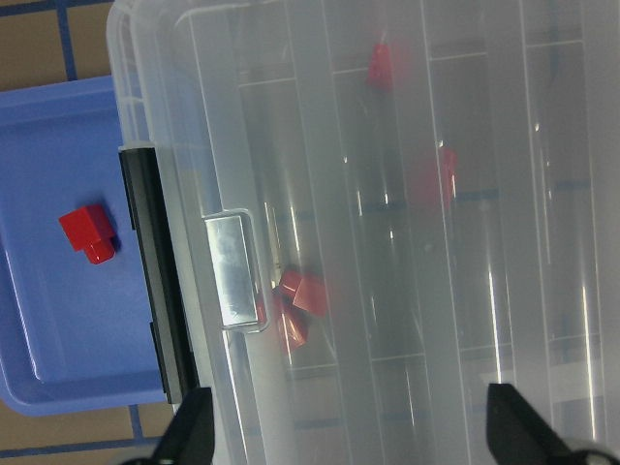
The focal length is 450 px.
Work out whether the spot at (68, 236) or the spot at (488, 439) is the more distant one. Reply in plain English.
Looking at the spot at (68, 236) and the spot at (488, 439), the one further back is the spot at (68, 236).
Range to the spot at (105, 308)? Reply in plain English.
The distance between the camera and the spot at (105, 308) comes out to 0.488 m.
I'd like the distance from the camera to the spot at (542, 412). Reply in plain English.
The spot at (542, 412) has a depth from the camera of 0.271 m.
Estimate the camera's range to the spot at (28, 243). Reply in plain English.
The distance between the lens and the spot at (28, 243) is 0.478 m.
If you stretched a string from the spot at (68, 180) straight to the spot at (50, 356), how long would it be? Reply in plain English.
In the real scene, the spot at (68, 180) and the spot at (50, 356) are separated by 0.197 m, point to point.
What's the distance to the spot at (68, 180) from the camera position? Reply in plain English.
The estimated depth of the spot at (68, 180) from the camera is 0.469 m.
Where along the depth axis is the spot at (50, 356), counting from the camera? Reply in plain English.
The range from the camera to the spot at (50, 356) is 0.496 m.
